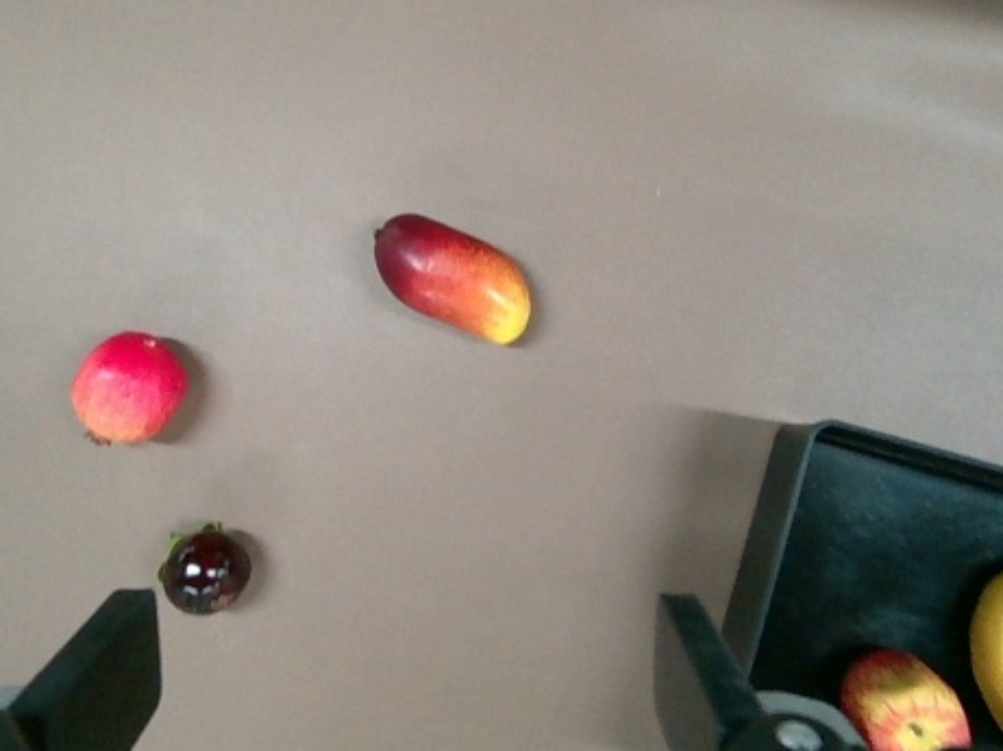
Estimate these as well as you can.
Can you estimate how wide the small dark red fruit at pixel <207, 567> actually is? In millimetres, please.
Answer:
Somewhere near 60 mm.
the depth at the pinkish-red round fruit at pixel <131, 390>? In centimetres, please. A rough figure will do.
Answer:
Roughly 58 cm from the viewpoint.
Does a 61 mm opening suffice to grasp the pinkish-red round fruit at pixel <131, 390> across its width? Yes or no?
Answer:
No
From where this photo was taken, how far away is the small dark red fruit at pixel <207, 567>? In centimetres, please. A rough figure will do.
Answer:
The depth is 59 cm.
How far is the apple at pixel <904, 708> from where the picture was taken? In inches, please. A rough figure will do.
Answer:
Maybe 20 in.
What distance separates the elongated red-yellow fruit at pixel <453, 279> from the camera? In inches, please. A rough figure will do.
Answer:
22 in.
